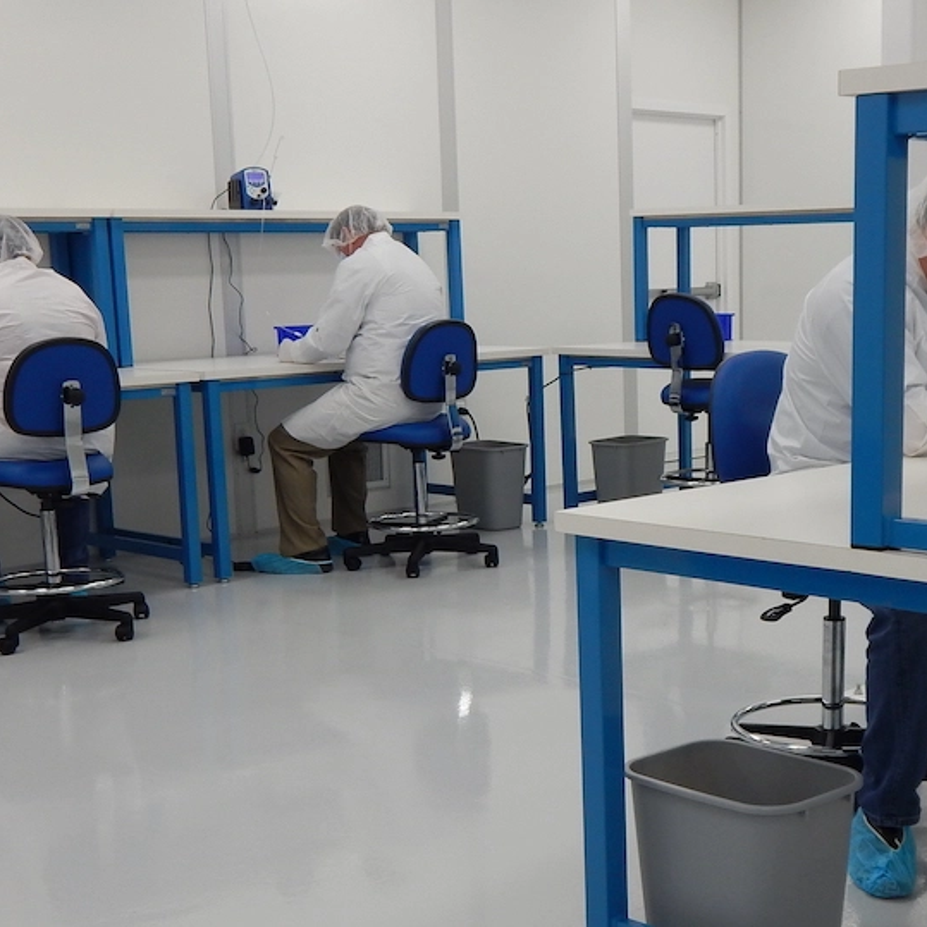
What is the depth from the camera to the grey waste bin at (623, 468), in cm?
593.4
